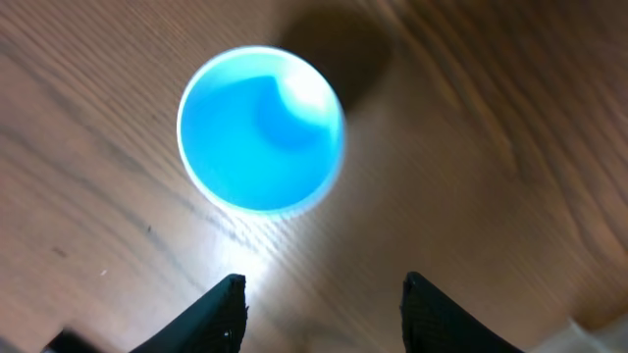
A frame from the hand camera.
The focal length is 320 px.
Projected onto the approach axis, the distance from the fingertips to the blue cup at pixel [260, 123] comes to 142 mm.
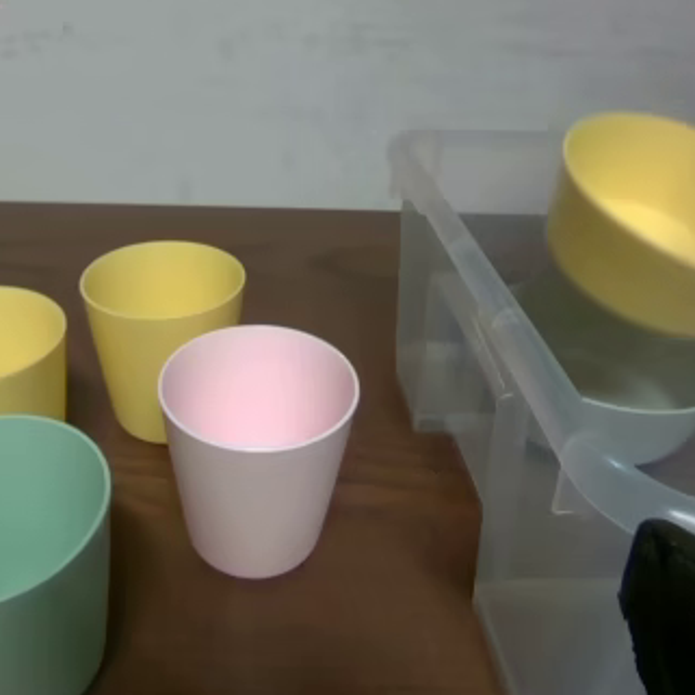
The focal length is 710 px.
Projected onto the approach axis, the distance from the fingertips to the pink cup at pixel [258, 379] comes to 189 mm.
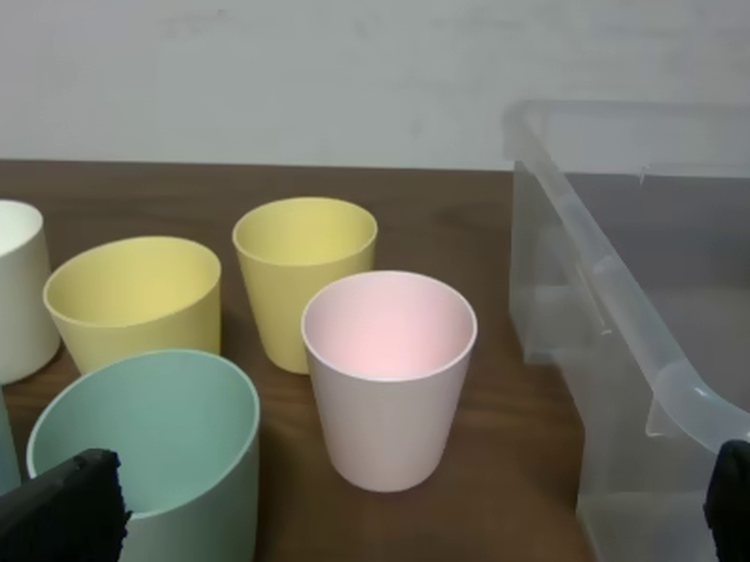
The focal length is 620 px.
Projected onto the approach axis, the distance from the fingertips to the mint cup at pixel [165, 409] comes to 129 mm.
